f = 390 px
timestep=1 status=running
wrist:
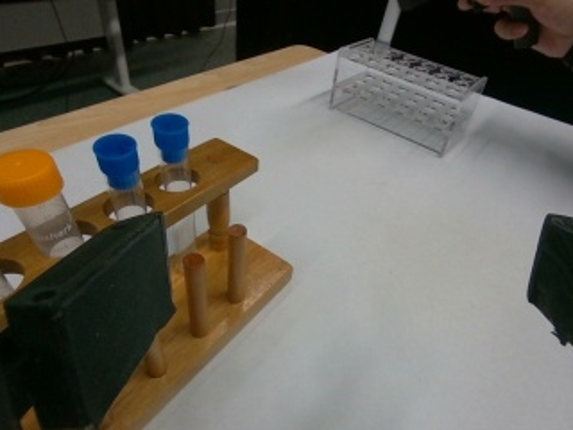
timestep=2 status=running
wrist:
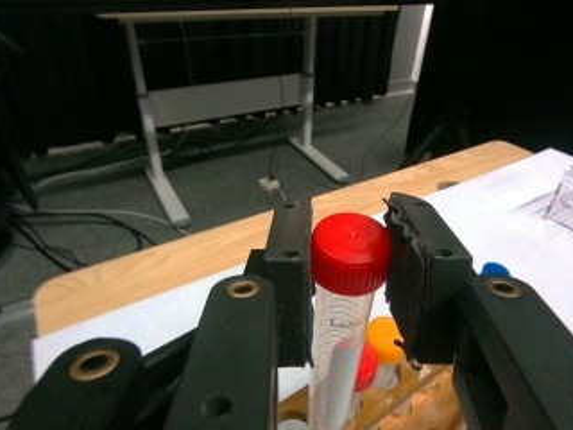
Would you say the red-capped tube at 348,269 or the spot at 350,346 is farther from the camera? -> spot at 350,346
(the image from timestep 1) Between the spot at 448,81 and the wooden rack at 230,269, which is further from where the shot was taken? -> spot at 448,81
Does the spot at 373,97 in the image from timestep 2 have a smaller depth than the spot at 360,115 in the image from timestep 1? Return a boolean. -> false
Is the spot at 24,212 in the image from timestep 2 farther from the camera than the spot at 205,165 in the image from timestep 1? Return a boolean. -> true
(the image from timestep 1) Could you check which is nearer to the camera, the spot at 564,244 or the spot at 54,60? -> spot at 564,244
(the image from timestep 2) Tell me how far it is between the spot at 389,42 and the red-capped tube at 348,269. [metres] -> 2.757
